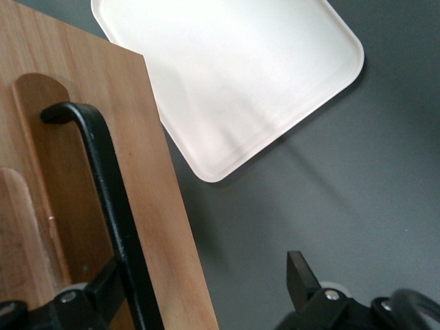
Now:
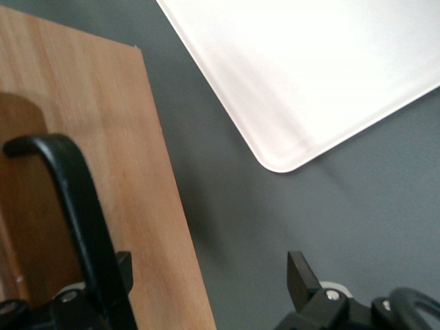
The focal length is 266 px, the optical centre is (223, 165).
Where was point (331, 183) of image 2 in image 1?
[253, 190]
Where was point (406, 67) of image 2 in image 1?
[297, 94]
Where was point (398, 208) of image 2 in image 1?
[305, 208]
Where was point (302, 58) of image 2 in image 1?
[223, 88]
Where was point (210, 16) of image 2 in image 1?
[153, 56]
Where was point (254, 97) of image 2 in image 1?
[189, 120]
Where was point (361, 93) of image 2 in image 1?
[268, 115]
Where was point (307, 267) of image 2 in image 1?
on the gripper
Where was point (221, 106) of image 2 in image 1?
[164, 129]
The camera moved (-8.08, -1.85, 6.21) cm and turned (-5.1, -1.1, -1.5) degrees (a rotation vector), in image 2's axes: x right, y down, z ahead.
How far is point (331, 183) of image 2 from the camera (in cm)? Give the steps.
Same point in image 1: (253, 190)
Lens distortion: small
Corrected for the turn = (253, 190) rotated by (5.1, 1.1, 1.5) degrees = (258, 167)
Parallax in x = 258 - 331 = -73 px
Pixels from centre = 258 - 223 = 35 px
Depth = (focal length * move right - pixels from centre * move ahead) / parallax = (266 * (-8.08) - 35 * 6.21) / (-73) = (-2149.28 - 217.35) / (-73) = -2366.63 / (-73) = 32.4 cm
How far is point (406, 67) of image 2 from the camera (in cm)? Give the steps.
Same point in image 1: (297, 94)
Lens distortion: small
Corrected for the turn = (297, 94) rotated by (5.1, 1.1, 1.5) degrees = (307, 70)
Parallax in x = 307 - 406 = -99 px
Pixels from centre = 307 - 223 = 84 px
Depth = (focal length * move right - pixels from centre * move ahead) / parallax = (266 * (-8.08) - 84 * 6.21) / (-99) = (-2149.28 - 521.64) / (-99) = -2670.92 / (-99) = 27.0 cm
